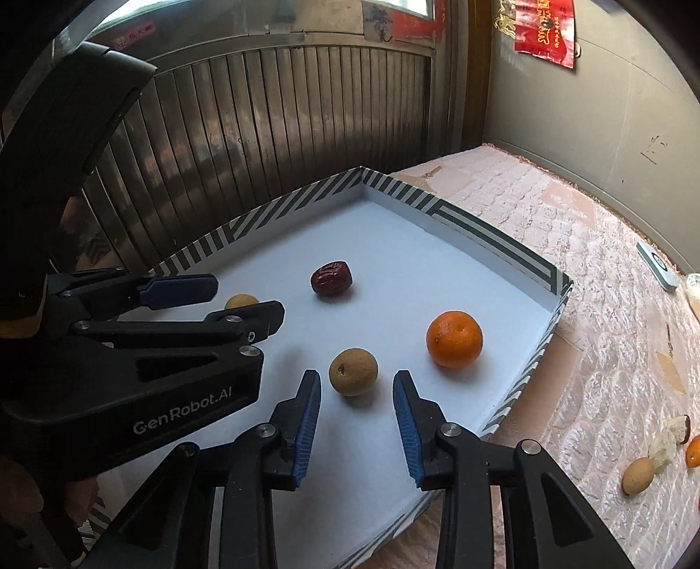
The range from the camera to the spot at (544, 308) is 0.167 meters.
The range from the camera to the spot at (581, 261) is 0.208 meters.
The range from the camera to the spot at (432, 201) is 0.207 meters.
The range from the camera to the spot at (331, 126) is 0.342 meters.
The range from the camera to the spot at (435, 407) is 0.088 meters.
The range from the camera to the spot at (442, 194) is 0.284 meters.
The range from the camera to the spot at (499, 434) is 0.120 meters.
